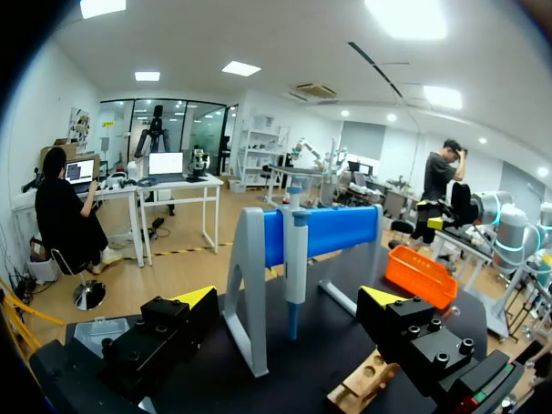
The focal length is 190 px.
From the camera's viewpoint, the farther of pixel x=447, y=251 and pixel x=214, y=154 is pixel x=214, y=154.
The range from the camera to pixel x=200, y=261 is 1.75 m.
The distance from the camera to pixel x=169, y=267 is 1.54 m.
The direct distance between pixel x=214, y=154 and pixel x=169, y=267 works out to 4.75 m.
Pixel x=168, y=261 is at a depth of 1.62 m.
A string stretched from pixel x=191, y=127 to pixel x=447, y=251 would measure 6.61 m.
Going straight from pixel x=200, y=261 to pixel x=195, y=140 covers 4.56 m.
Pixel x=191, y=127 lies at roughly 4.98 m from the camera.
